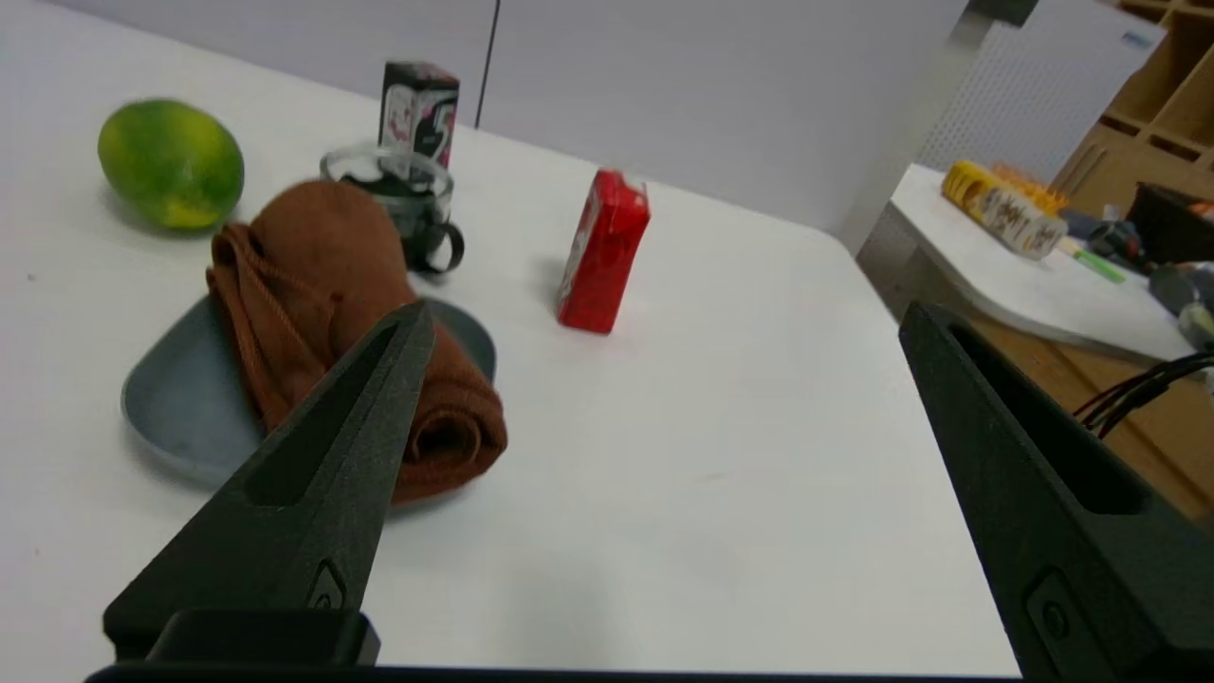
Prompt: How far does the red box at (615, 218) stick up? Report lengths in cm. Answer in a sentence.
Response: I'd say 9.0 cm.

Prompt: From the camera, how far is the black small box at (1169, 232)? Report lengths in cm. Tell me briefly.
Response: Approximately 104.5 cm.

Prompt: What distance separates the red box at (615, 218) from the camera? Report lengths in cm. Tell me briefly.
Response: Maybe 33.6 cm.

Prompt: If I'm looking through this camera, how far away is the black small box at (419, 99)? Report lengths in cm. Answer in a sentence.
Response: The camera is 43.3 cm from the black small box at (419, 99).

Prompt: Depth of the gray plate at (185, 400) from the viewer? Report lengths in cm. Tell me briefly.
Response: Estimated at 25.1 cm.

